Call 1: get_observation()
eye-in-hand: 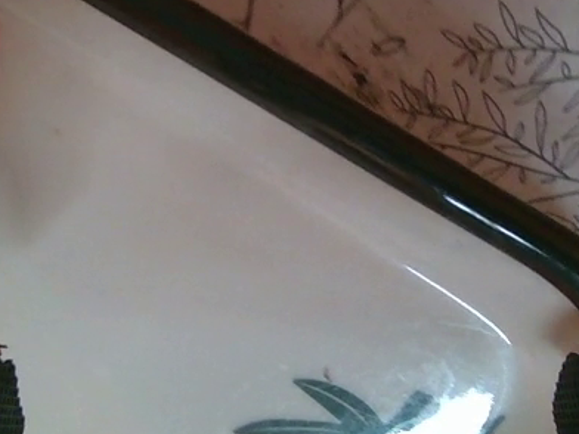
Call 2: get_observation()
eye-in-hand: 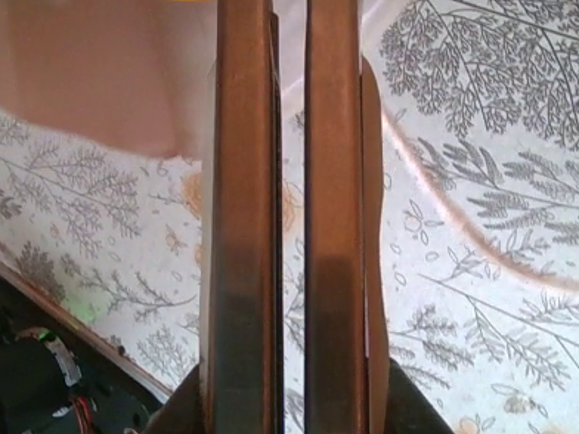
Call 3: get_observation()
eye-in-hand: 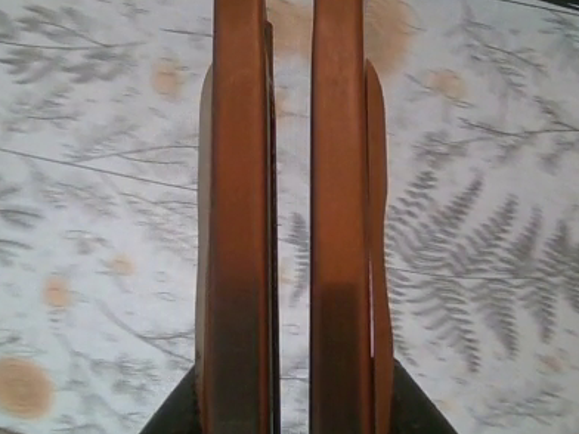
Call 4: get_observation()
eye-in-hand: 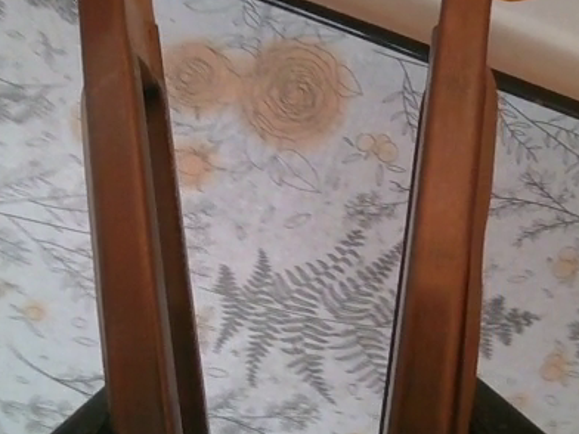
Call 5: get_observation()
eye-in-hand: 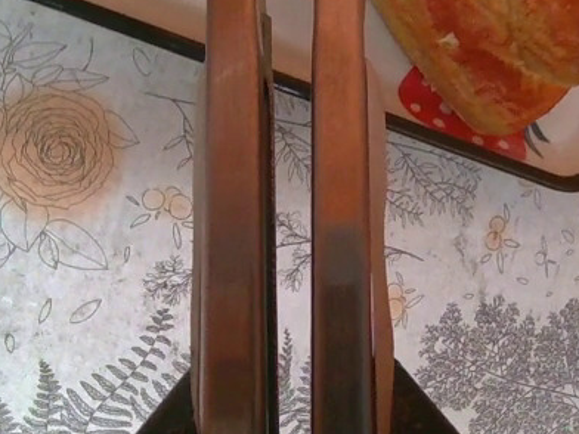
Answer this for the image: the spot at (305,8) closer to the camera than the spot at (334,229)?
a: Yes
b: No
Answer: b
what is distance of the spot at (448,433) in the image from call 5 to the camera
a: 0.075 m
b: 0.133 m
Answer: a
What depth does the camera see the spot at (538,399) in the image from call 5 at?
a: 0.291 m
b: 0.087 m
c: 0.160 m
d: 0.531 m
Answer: a
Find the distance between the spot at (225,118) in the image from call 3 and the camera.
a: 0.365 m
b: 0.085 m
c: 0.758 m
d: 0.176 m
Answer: b
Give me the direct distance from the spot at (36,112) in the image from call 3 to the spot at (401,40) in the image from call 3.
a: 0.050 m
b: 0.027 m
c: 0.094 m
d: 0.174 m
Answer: d
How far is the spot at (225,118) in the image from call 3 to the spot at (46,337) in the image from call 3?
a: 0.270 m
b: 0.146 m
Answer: a
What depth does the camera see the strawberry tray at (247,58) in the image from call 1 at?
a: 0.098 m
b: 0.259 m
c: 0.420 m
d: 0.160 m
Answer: a
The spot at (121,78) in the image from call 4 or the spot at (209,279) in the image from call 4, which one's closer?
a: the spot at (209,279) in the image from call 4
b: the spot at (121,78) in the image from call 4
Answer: b
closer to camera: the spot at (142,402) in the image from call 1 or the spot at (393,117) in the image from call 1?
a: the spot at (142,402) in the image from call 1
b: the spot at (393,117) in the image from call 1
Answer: b
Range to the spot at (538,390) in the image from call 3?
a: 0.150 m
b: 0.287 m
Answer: b
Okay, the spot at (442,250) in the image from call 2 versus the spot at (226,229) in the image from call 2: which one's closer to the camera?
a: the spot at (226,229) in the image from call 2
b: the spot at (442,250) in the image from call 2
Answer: a
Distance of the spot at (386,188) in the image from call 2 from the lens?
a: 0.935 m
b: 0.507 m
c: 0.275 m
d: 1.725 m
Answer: c
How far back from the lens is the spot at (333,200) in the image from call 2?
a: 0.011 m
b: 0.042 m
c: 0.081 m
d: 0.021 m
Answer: c
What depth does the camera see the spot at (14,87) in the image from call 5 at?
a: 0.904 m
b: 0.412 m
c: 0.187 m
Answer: c
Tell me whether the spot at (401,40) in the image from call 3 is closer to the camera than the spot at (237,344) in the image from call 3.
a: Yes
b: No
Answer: b
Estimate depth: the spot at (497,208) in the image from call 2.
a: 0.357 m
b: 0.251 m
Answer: b
